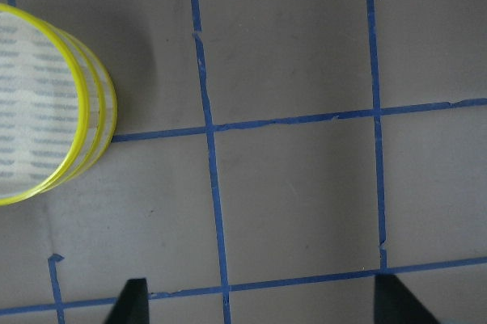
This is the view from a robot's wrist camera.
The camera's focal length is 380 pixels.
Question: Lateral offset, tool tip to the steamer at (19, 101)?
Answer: 25.3 centimeters left.

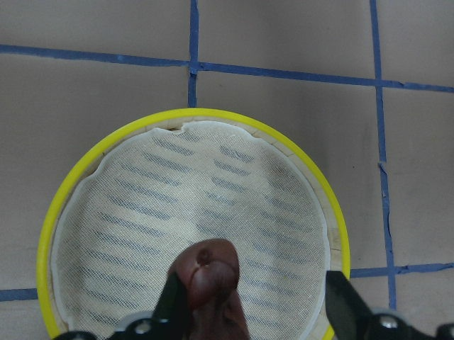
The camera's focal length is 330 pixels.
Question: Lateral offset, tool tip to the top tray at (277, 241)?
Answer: 2.7 centimeters right.

